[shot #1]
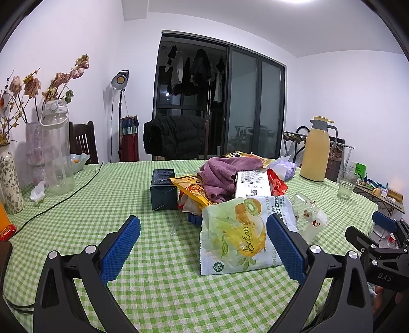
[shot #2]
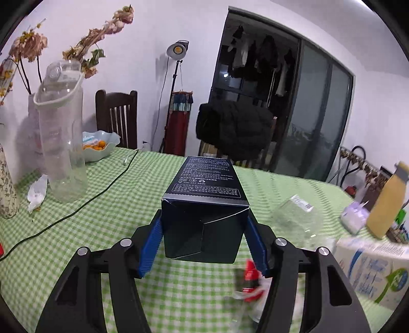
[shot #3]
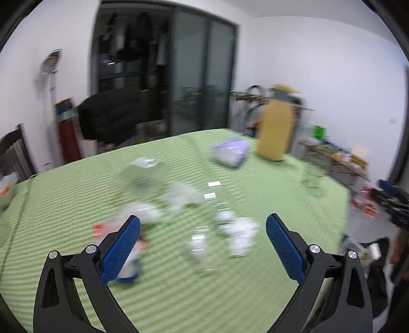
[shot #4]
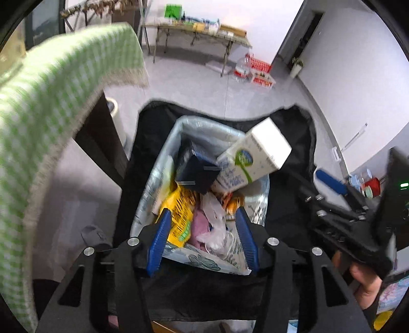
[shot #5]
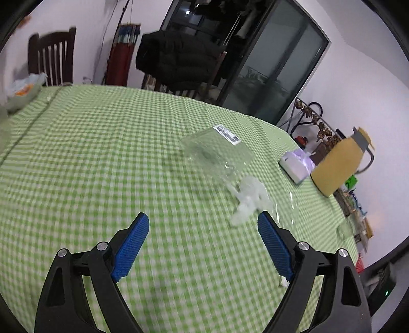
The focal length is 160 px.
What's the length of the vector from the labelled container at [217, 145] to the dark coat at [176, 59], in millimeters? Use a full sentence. In the real scene, the labelled container at [217, 145] and the dark coat at [176, 59] are separated by 750 millimeters, point to point.
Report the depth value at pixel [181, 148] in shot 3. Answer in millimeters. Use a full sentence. From where the picture was taken, pixel [181, 148] in shot 3 is about 638 millimeters away.
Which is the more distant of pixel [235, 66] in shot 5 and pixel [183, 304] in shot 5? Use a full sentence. Given pixel [235, 66] in shot 5 and pixel [183, 304] in shot 5, the farther one from the lens is pixel [235, 66] in shot 5.
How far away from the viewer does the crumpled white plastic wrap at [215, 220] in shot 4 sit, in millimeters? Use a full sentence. The distance from the camera to the crumpled white plastic wrap at [215, 220] in shot 4 is 320 millimeters.
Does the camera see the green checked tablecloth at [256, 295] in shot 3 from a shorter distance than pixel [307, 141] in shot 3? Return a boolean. true
